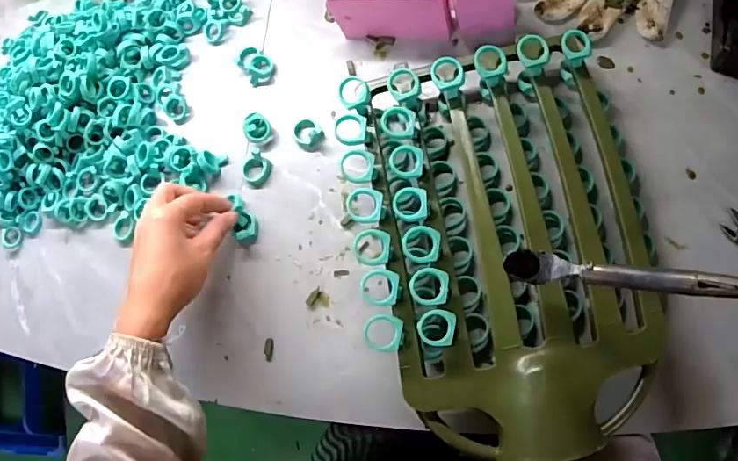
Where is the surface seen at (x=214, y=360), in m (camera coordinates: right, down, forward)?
(-0.139, 0.120, 0.472)

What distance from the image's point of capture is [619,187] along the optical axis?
0.39 metres

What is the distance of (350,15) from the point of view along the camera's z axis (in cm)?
48.9

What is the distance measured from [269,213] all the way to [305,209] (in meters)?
0.04

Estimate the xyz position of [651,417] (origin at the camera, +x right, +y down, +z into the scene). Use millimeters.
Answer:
(222, 147, 362)

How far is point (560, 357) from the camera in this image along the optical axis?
1.180 feet

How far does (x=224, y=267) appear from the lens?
0.49 metres

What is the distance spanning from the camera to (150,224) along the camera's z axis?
16.30 inches

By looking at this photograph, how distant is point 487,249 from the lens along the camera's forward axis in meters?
0.40

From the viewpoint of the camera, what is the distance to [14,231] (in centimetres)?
56.3

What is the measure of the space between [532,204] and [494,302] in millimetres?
81

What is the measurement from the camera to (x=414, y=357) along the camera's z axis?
39.1 centimetres

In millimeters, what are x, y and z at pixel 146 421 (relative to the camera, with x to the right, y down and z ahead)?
(-163, 146, 364)

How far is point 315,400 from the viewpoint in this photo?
16.95 inches
